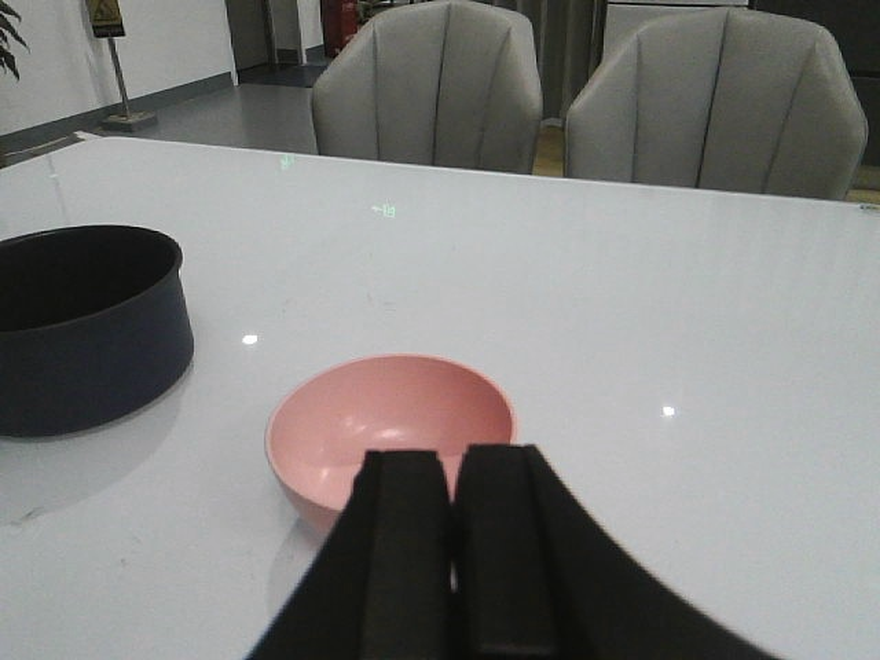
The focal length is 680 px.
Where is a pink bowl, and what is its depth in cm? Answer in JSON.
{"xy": [382, 402], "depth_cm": 42.5}
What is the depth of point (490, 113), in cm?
133.9
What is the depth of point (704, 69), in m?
1.221
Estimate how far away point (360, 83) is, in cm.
139.8
